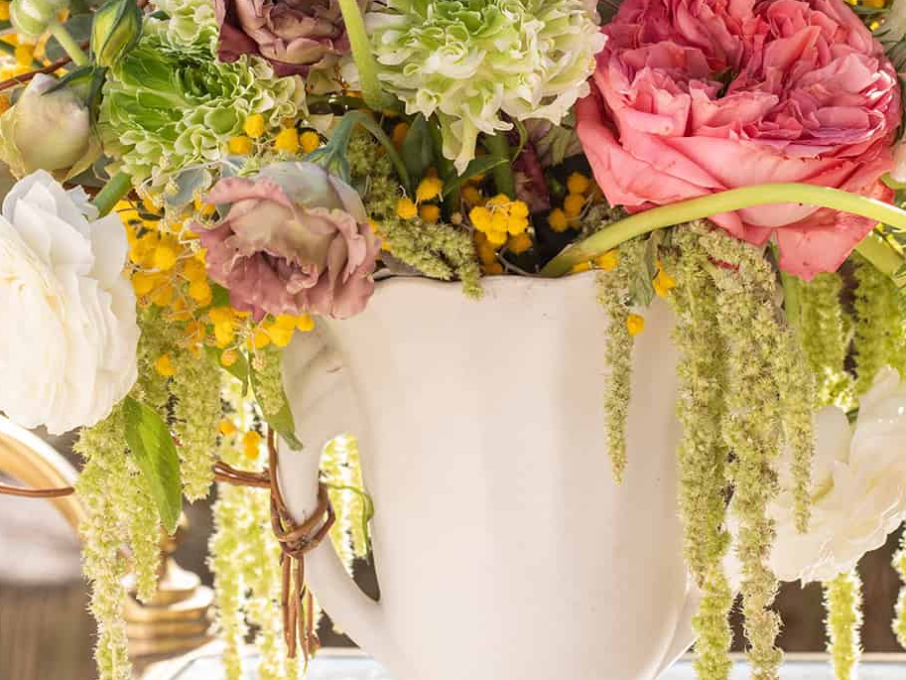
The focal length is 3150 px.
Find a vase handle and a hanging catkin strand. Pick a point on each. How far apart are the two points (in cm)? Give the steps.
Vase handle: pixel (300, 482), depth ≈ 95.8 cm
Hanging catkin strand: pixel (704, 480), depth ≈ 87.7 cm
Difference across the image ≈ 11.8 cm
Depth difference = 95.8 − 87.7 = 8.1 cm
Straight-line distance = √(difference across the image² + depth difference²) = √(11.8² + 8.1²) = 14.3 cm
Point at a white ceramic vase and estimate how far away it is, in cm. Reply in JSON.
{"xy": [512, 579], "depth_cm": 93.4}
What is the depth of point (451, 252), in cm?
88.5
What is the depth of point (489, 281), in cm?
89.9
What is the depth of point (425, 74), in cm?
86.1
